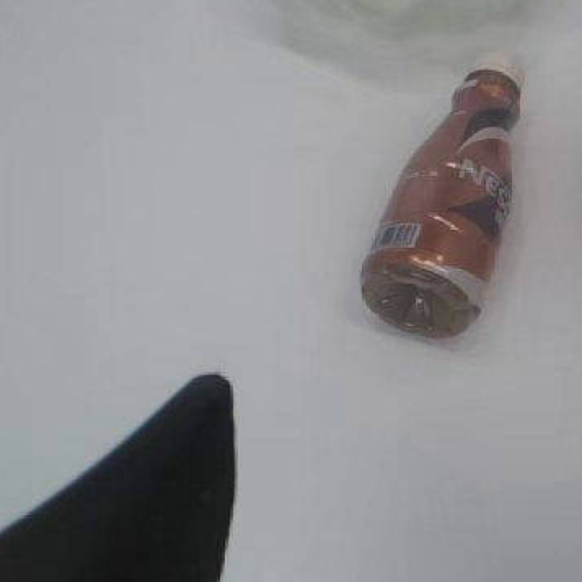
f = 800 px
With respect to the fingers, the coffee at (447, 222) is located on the right.
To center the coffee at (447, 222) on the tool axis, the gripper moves 1.8 cm to the right and 5.4 cm down.
